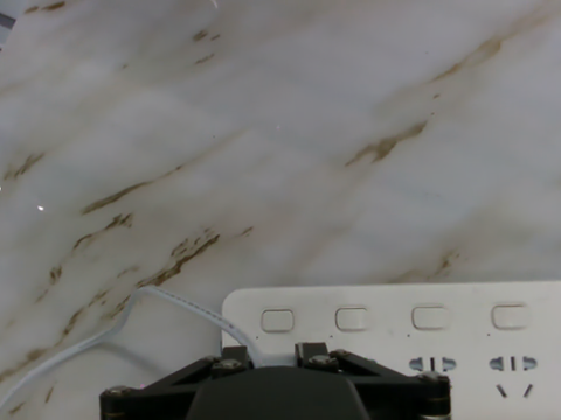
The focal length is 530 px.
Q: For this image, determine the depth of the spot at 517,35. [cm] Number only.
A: 33.6
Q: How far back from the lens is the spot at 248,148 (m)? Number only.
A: 0.346
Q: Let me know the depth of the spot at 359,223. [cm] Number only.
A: 33.1
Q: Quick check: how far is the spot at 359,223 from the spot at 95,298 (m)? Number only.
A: 0.177
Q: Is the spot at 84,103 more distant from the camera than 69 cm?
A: No.
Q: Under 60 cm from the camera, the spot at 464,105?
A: Yes.
